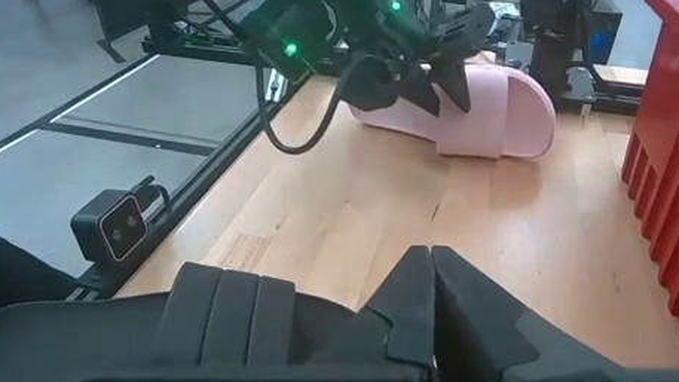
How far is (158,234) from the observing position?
1.504 ft

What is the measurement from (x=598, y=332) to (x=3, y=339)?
418 millimetres

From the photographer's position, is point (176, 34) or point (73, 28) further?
point (73, 28)

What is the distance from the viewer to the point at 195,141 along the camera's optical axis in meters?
2.462

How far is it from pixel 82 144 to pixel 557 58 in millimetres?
2407

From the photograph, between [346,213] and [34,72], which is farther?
[34,72]

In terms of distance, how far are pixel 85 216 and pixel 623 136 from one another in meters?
0.609

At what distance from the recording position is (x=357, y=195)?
1.667ft

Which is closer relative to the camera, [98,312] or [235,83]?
[98,312]

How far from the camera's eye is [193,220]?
19.03 inches

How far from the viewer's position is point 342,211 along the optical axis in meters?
0.486

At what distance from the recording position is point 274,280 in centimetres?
32.7

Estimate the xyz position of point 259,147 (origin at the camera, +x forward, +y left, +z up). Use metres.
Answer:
(0.592, 0.095, 0.052)

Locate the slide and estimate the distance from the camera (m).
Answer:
[492,118], 0.510 m

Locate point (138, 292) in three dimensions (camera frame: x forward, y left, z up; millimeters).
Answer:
(411, 163, -83)

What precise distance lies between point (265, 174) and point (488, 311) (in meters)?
0.486

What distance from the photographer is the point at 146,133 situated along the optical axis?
2559 mm

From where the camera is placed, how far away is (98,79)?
3092 millimetres
